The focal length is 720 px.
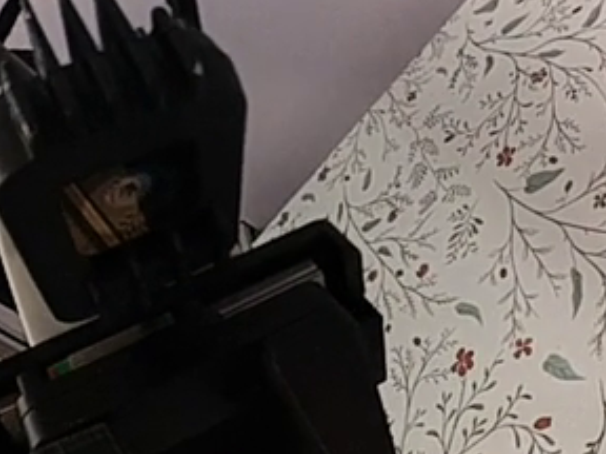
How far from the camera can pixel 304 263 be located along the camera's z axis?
165 mm

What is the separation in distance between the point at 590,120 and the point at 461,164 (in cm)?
12.0

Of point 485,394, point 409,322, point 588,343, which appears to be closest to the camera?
point 588,343

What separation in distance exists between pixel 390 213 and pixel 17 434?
476mm

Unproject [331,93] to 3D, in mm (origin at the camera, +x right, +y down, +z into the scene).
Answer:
(30, -143, 764)

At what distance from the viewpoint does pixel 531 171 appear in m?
0.48

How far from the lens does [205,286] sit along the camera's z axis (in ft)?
0.50

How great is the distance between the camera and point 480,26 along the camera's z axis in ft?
2.12

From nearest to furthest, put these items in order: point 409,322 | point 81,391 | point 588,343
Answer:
point 81,391, point 588,343, point 409,322

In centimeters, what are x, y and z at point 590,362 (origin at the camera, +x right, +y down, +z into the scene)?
(15.5, 7.6, 36.6)

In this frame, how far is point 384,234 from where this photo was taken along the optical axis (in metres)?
0.59

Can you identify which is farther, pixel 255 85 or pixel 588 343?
pixel 255 85

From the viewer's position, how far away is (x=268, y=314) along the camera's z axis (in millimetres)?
149

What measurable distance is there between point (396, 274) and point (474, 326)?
0.11 m

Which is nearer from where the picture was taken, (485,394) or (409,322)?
(485,394)

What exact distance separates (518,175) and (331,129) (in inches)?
12.58

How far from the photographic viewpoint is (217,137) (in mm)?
109

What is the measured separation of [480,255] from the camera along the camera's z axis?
48.3 centimetres

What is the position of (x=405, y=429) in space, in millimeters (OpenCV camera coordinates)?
(65, 133, 453)

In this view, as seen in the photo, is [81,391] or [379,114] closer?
[81,391]

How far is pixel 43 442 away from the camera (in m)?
0.13

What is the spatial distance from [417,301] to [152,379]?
388 millimetres

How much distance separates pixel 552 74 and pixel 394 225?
17.7 centimetres
